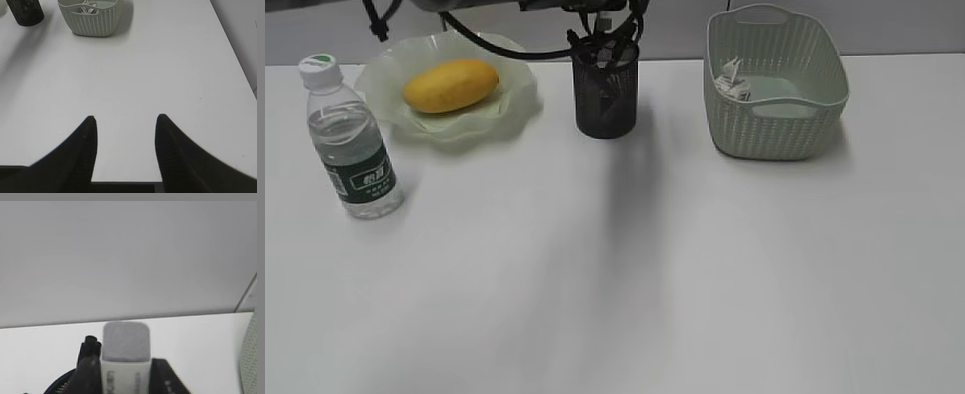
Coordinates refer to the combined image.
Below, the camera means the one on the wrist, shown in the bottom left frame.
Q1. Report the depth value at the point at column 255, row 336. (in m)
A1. About 0.282 m from the camera.

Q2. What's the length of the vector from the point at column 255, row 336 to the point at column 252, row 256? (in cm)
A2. Best guess: 8.0 cm.

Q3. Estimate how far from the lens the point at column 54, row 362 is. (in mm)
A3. Depth: 321 mm.

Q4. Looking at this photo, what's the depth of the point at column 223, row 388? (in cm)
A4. 32.3 cm.

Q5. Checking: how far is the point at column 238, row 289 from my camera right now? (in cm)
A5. Roughly 36.0 cm from the viewpoint.

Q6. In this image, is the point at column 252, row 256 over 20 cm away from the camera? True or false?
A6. True.

